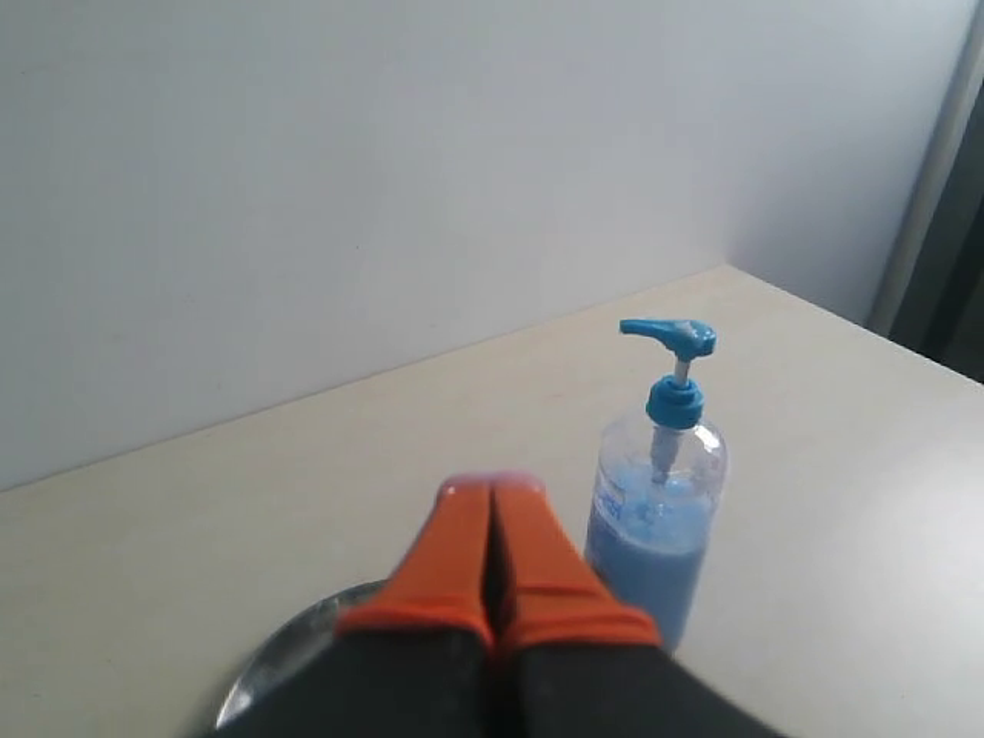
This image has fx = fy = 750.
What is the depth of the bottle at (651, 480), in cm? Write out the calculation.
True span ≈ 8.1 cm
Endpoints: (596, 472), (719, 491)
Apparent span = √((719 − 596)² + (491 − 472)²) = 124 px
Depth = focal length × true span / apparent span = 750 × 8.1 / 124 = 49.0 cm
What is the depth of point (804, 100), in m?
1.076
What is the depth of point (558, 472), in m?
0.725
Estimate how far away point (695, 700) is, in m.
0.066
